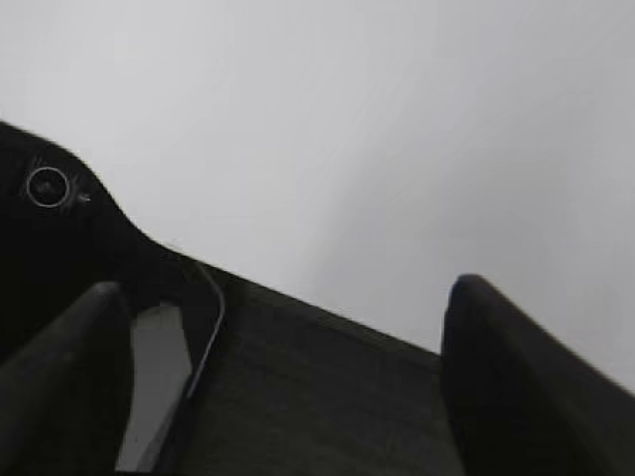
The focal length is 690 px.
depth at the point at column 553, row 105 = 29.8 cm
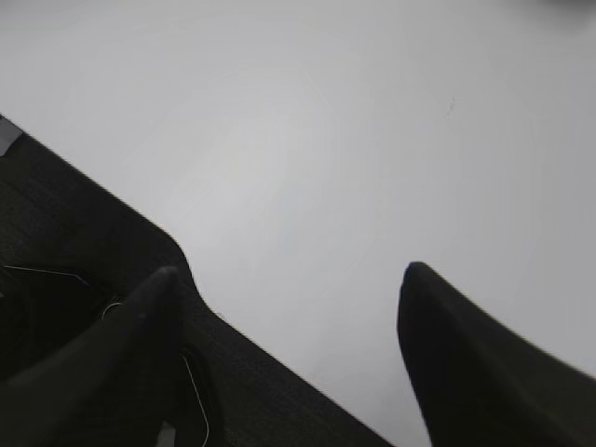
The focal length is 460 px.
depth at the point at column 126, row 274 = 93.3 cm
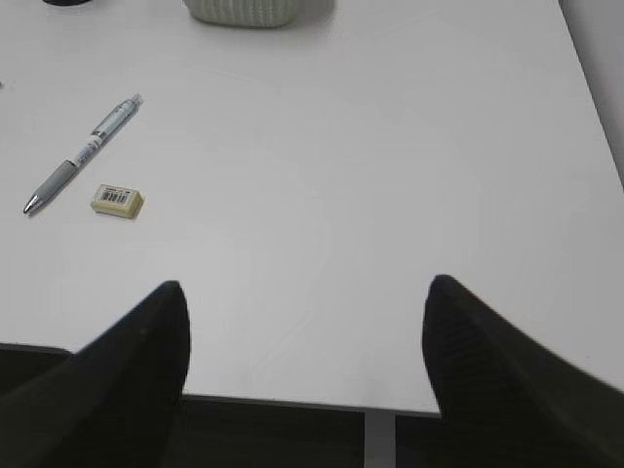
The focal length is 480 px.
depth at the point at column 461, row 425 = 10.0 cm
